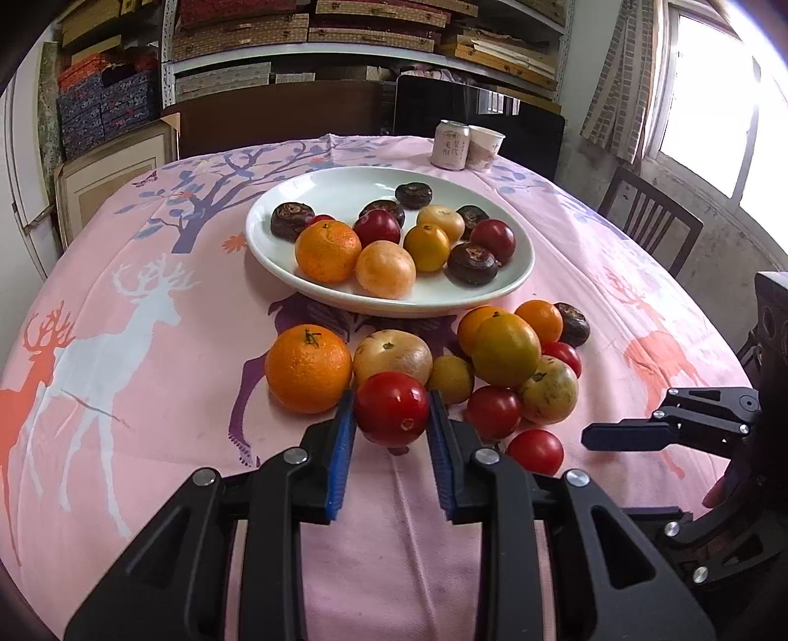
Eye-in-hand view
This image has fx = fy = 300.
For the paper cup at (485, 141) and the red tomato at (392, 410) to be equally far from the camera by moving only the red tomato at (392, 410), should the red tomato at (392, 410) go toward the camera or away from the camera? -> Away from the camera.
If y counts upward from the bottom of the image, does min(y of the paper cup at (485, 141), y of the pale yellow fruit at (387, 350)) equal the y of the paper cup at (485, 141)? -> No.
Of the statements the paper cup at (485, 141) is nearer or the red tomato at (392, 410) is nearer, regarding closeness to the lens, which one is an error? -> The paper cup is nearer.
If the image were displayed upside down on a monitor, which of the pale yellow fruit at (387, 350) or the paper cup at (485, 141) would a viewer see further up the screen? -> The pale yellow fruit.
